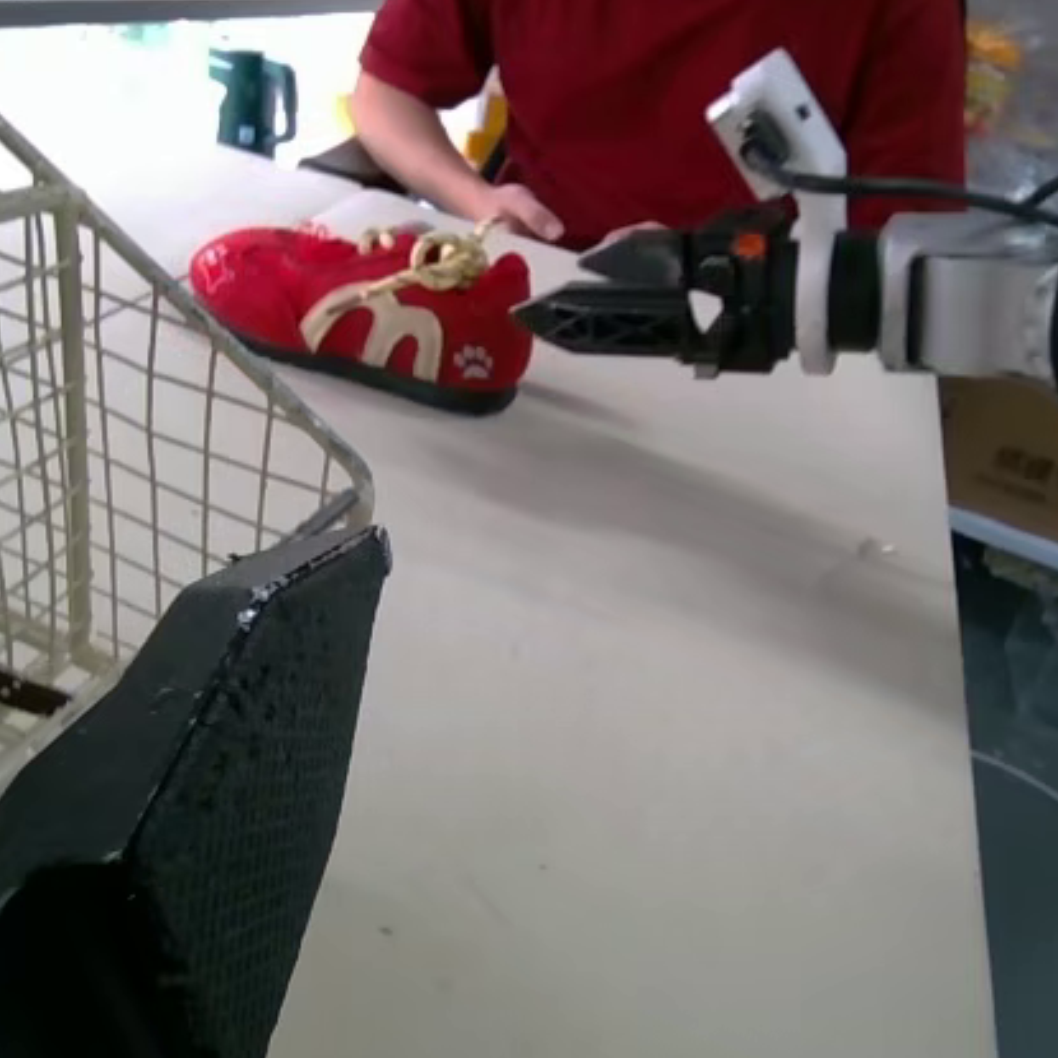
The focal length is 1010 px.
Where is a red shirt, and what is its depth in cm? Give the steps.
Pixel: (664, 8)
Opposite edges: (363, 56), (964, 56)
Apparent size = 964 - 363 = 601 px
True size ≈ 57.0 cm
Distance = focal length * true size / apparent size = 1010 * 57.0 / 601 = 95.8 cm
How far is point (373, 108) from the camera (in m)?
0.991
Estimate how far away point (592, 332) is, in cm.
39.4
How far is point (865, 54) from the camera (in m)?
0.874
